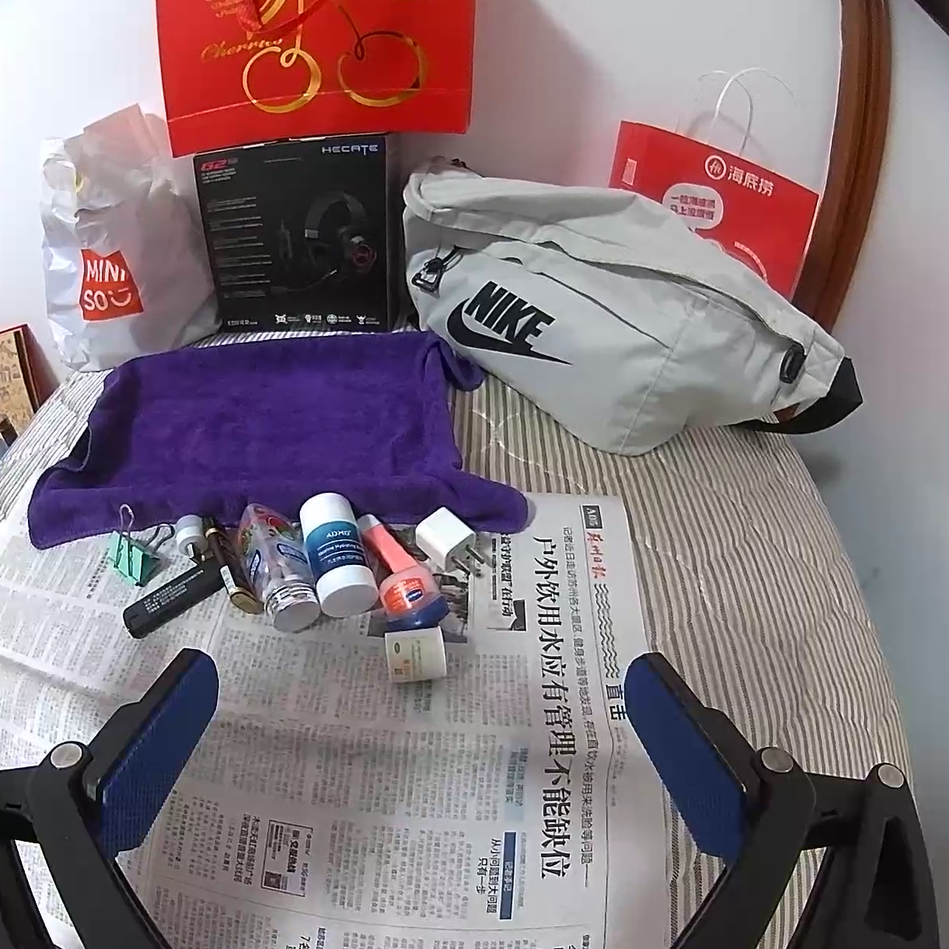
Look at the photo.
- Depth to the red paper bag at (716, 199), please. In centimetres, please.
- 33.7 cm
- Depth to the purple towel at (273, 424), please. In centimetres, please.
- 40.3 cm
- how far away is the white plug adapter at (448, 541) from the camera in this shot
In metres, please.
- 0.297 m
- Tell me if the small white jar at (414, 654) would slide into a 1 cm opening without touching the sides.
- no
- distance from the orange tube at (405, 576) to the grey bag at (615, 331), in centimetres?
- 23.7 cm
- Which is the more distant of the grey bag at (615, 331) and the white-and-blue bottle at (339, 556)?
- the grey bag
